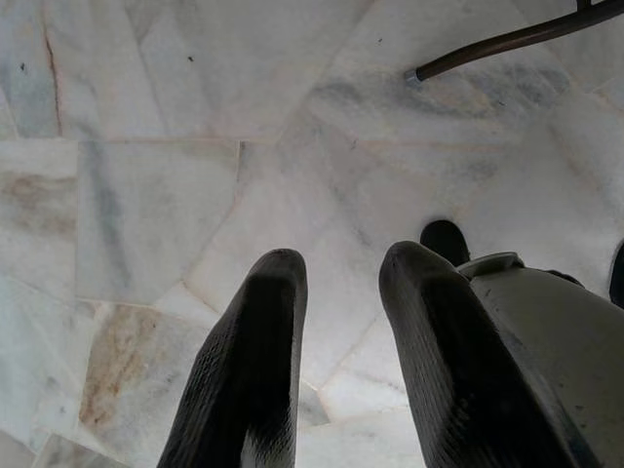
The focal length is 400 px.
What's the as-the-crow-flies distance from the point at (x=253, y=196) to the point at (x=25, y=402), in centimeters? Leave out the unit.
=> 68.6
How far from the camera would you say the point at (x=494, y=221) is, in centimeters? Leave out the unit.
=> 62.3
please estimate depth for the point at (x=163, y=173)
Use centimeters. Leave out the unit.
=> 76.0
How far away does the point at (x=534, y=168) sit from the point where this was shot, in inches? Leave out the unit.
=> 24.0
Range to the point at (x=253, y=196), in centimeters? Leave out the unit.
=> 71.4
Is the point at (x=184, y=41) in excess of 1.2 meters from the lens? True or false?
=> false
